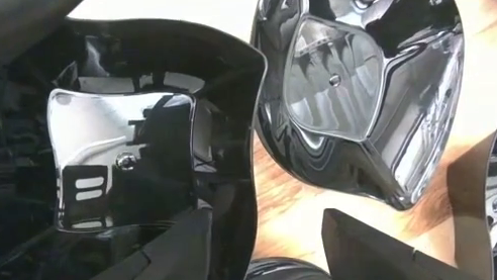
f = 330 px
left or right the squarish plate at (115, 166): left
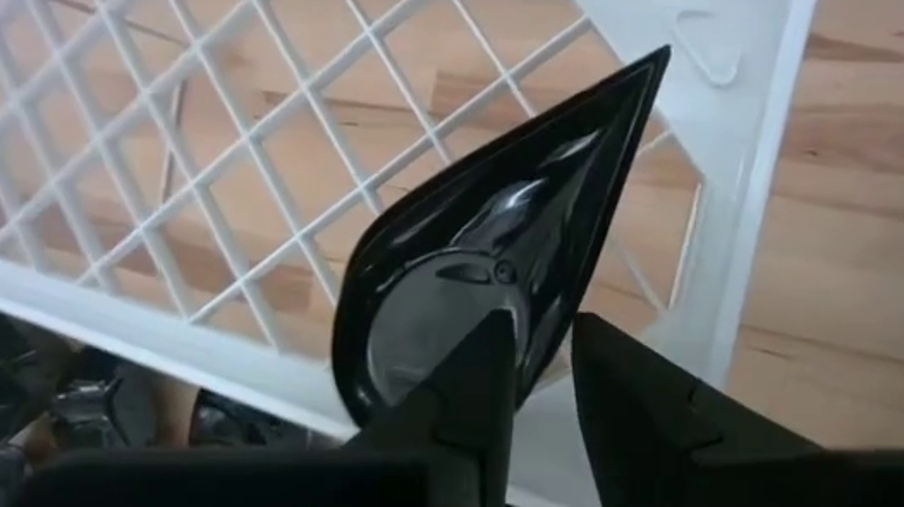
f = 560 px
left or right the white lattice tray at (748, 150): right
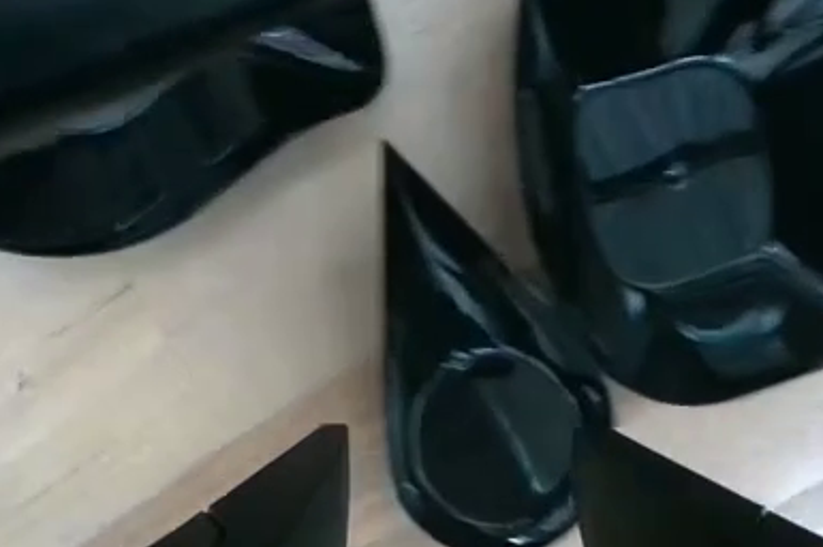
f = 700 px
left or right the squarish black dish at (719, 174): right
